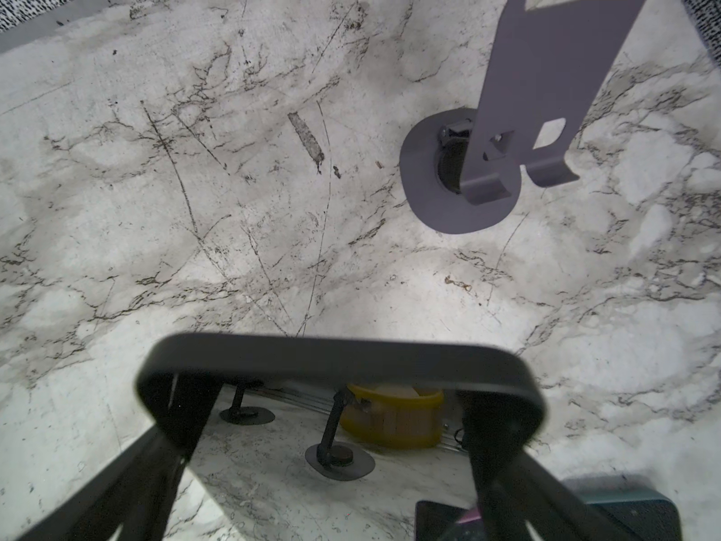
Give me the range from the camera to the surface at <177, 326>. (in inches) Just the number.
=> 7.7
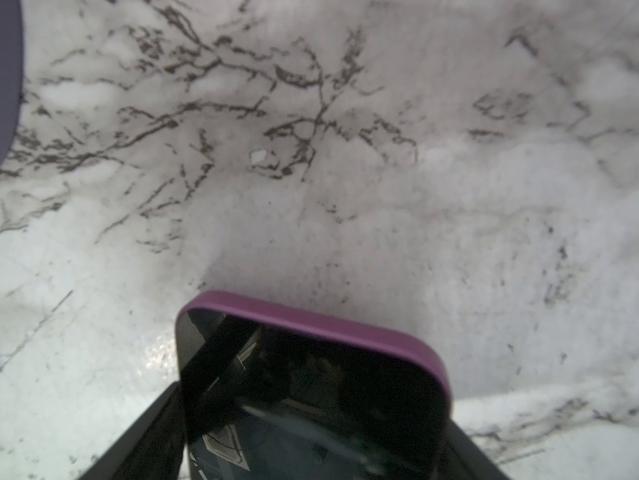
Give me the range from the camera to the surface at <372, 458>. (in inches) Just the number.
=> 3.0
